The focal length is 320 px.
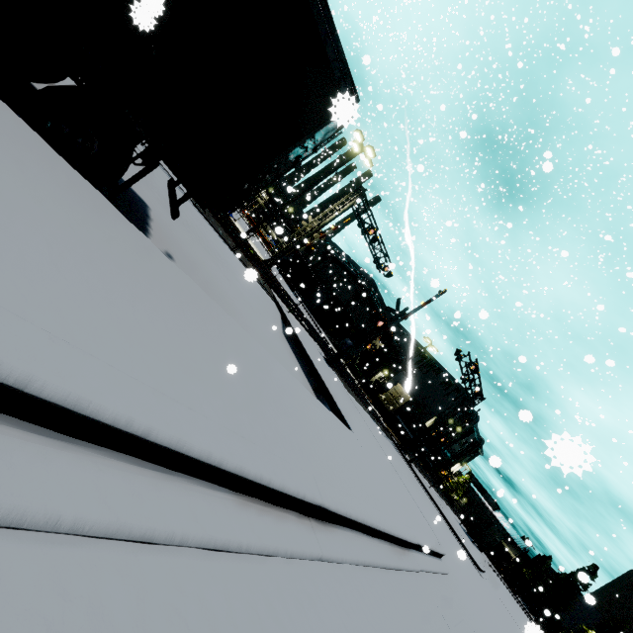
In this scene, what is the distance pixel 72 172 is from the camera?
3.14 m

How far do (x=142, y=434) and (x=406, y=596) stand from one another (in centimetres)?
538

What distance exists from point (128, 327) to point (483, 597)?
63.9ft

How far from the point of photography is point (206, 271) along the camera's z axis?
7.71 m

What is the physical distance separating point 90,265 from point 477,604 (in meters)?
15.7

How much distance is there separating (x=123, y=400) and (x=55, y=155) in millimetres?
2794

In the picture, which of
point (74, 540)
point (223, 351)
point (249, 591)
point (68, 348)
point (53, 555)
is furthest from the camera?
point (223, 351)

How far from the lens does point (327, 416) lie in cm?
699

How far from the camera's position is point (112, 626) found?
1.31 m

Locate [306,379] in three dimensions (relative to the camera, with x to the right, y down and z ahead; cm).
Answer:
(-35, 211, 1063)

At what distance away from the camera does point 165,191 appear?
8641 mm

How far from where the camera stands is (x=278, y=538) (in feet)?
8.64

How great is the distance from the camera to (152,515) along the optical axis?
1.71 m

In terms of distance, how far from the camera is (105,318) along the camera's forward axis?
2105mm

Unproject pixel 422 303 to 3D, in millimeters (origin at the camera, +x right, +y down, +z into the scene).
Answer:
(5685, -714, 16922)

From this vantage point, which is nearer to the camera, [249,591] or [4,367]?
[4,367]

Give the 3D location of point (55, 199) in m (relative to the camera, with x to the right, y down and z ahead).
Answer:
(-2.07, -0.93, 2.52)

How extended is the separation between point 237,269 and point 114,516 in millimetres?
9748

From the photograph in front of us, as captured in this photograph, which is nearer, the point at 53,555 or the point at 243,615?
the point at 53,555

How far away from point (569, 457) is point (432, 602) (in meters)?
6.92

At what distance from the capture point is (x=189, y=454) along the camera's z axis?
6.58ft

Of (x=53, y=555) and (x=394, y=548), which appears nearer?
(x=53, y=555)

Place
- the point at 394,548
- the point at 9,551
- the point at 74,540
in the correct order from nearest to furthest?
the point at 9,551
the point at 74,540
the point at 394,548
